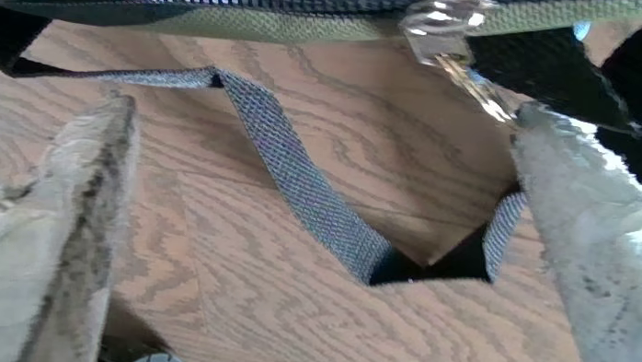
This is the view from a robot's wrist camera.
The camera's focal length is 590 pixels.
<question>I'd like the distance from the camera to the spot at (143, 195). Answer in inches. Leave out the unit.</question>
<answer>14.6</answer>
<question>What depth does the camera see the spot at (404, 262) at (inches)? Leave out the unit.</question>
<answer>11.6</answer>
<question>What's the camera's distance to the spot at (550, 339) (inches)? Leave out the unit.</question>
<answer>11.1</answer>
